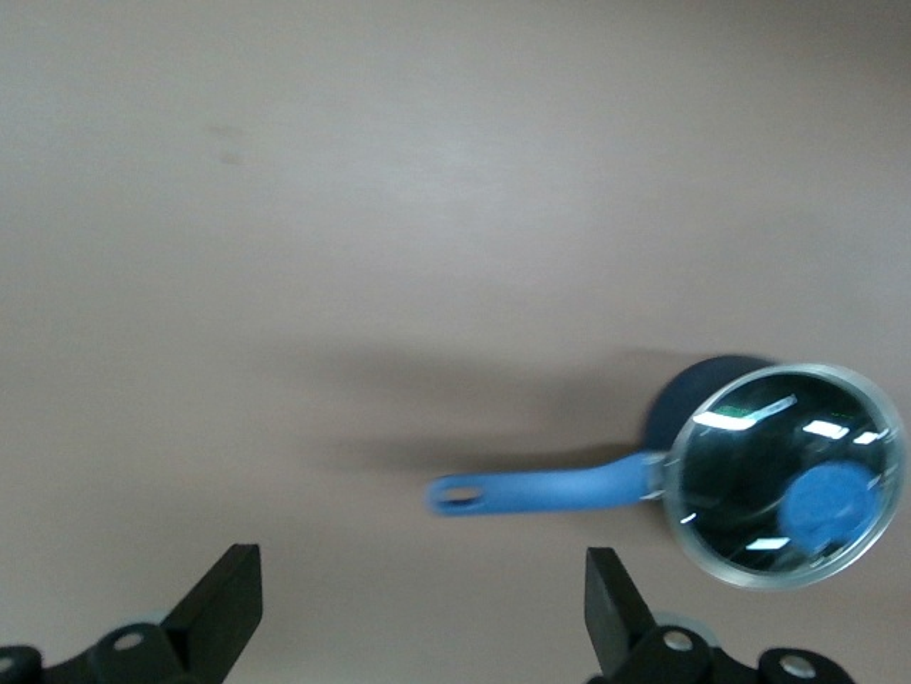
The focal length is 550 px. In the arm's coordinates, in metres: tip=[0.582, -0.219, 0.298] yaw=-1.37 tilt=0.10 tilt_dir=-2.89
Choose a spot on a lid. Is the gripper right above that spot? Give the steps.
Lid: at (817, 476)
Where the gripper would land: (446, 351)
Gap right in the picture ~ 0.265 m
Gap up in the picture ~ -0.075 m
Picture right, in the arm's axes = (cos(yaw), sin(yaw)) = (cos(-1.37), sin(-1.37)) = (0.199, -0.980)
Picture up, in the arm's axes = (-sin(yaw), cos(yaw)) = (0.980, 0.199)
Move = gap right * picture right + gap up * picture up = 0.265 * (0.199, -0.980) + (-0.075) * (0.980, 0.199) = (-0.021, -0.275) m
Target = tip + move = (0.582, -0.219) + (-0.021, -0.275) = (0.561, -0.494) m
Distance to move = sqrt((-0.021)**2 + (-0.275)**2) = 0.276 m
Lined up (within 0.02 m)? 0.276 >= 0.02, so no
